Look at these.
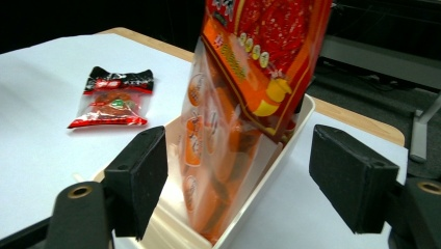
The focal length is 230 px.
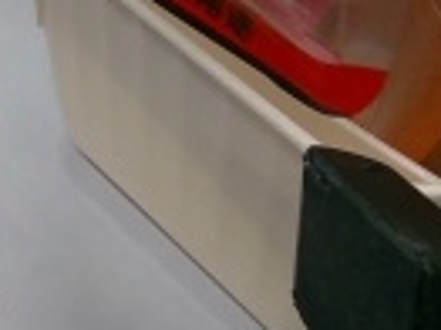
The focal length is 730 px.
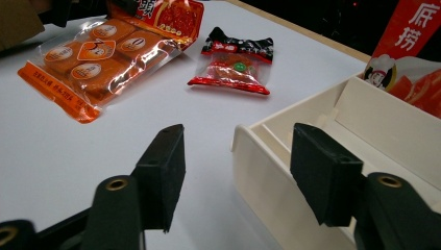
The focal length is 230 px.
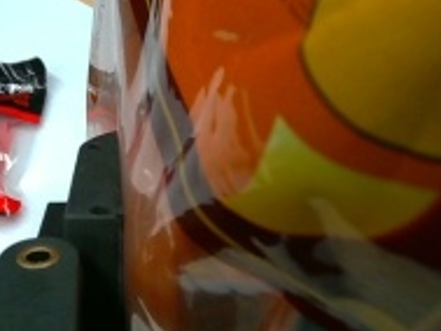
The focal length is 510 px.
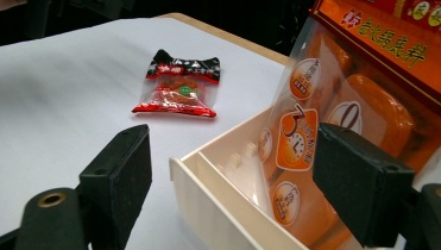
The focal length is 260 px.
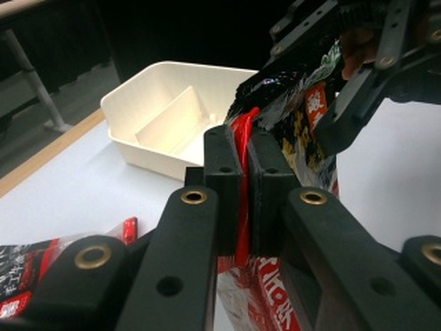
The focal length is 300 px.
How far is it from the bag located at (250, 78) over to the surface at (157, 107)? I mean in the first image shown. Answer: approx. 28.1 centimetres
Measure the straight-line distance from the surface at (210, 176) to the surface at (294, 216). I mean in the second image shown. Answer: approx. 2.8 centimetres
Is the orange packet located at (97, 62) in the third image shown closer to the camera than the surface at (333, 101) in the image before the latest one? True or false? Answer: false
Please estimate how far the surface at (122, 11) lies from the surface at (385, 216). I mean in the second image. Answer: approx. 10.2 centimetres
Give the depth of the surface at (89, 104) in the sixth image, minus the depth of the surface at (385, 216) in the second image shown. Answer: 195.4 centimetres
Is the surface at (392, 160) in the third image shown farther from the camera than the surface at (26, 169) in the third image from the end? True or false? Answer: false
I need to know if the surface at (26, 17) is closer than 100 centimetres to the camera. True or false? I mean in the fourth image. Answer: true
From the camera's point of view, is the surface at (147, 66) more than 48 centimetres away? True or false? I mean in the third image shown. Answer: false
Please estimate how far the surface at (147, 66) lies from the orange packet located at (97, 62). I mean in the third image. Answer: approx. 6.9 centimetres
